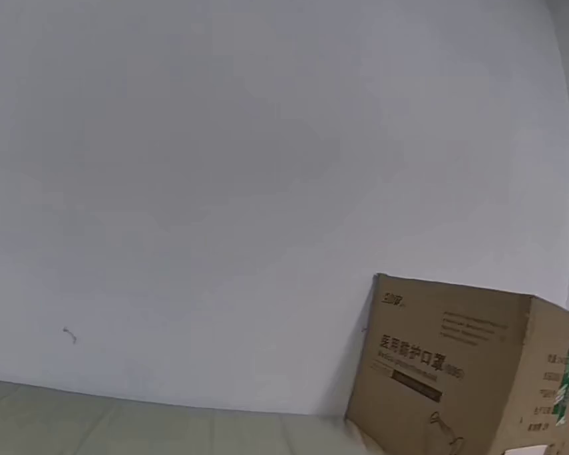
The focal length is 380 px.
The distance from the camera to pixel (235, 227) is 111.4 cm.
The distance from the camera to pixel (389, 259) is 130.7 cm.
The distance from the camera to pixel (182, 366) is 101.7 cm.
The distance from the camera to pixel (458, 360) is 86.6 cm.
The distance from the camera to pixel (223, 438) is 82.5 cm.
The distance from the camera to pixel (223, 319) is 107.7 cm.
Seen from the camera, pixel (296, 20) lies at a depth of 125.4 cm.
